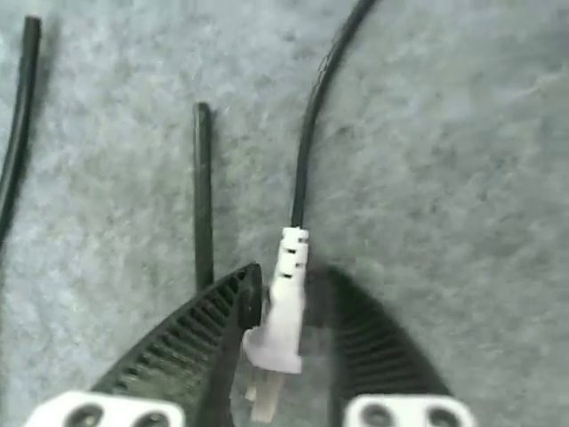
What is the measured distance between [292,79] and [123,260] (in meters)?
0.08

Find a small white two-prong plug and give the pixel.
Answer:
(276, 313)

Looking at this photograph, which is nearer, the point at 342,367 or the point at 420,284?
the point at 342,367

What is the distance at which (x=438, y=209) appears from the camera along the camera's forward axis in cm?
12.2

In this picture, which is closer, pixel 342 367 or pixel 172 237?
pixel 342 367

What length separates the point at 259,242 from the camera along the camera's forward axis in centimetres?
13.1

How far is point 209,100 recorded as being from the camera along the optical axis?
0.427 ft

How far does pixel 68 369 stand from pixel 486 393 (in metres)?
0.14

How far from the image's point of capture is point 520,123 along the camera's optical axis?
118 mm

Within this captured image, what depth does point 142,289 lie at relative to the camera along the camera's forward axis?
5.33 inches

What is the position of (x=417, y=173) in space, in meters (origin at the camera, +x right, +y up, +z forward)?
(0.038, 0.012, 0.122)

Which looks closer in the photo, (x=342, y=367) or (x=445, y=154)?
(x=342, y=367)

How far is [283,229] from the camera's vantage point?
0.13m

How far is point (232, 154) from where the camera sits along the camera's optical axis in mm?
130

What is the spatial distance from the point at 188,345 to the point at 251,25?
97 mm

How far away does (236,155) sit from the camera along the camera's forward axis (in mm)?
130

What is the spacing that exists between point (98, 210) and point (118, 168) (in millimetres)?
16

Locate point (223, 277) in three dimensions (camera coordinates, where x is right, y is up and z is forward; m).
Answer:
(-0.021, -0.019, 0.120)
